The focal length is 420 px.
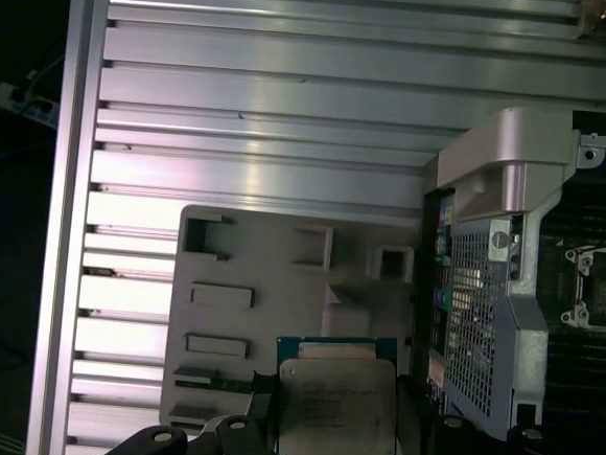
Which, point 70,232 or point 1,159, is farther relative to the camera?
point 1,159

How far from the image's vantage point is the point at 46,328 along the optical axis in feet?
1.277

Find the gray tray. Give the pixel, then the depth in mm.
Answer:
(293, 290), 380 mm

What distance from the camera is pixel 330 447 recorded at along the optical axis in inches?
5.84

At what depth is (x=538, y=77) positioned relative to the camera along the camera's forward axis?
39.0 centimetres

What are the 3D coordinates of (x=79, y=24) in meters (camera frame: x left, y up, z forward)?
(0.214, 0.195, 0.402)

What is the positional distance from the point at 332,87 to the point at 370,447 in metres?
0.326

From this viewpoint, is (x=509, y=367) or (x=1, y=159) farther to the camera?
(x=1, y=159)

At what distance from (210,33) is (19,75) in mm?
1188

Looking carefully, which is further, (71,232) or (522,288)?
(71,232)

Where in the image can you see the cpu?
(335, 408)

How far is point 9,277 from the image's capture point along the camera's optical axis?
120.9cm

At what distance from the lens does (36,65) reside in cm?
126.4

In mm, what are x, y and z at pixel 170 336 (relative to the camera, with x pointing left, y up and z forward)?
(121, -100, 381)

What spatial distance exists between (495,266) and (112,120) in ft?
1.175

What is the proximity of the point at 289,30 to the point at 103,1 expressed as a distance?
18.3 cm

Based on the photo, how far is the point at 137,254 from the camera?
393mm

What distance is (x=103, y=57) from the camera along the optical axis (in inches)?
15.82

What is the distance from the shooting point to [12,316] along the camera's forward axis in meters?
1.206
